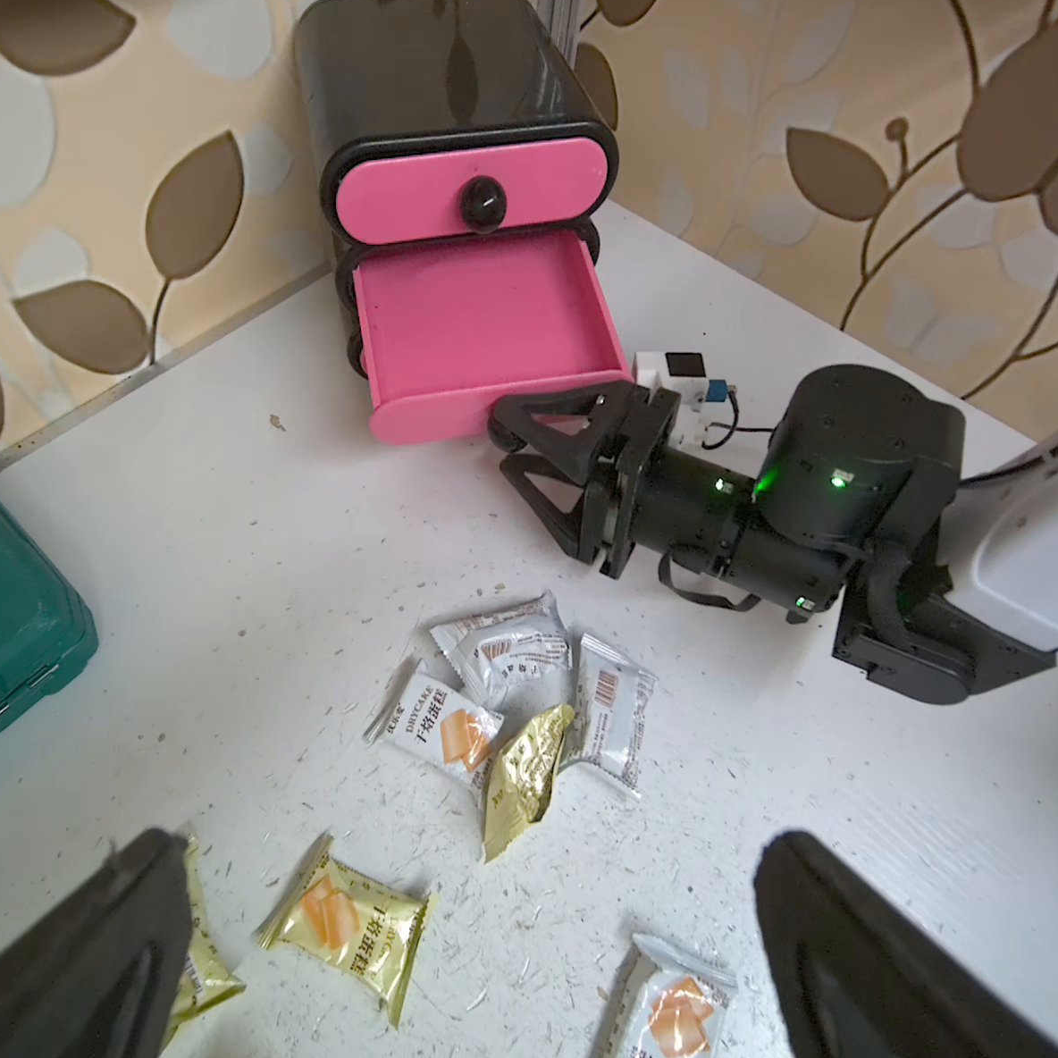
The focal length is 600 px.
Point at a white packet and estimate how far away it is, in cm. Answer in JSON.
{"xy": [615, 685], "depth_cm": 36.5}
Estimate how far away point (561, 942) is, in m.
0.312
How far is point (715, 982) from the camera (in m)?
0.306
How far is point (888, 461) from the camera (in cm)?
24.7
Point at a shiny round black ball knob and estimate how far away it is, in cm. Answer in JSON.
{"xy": [483, 194], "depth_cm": 37.8}
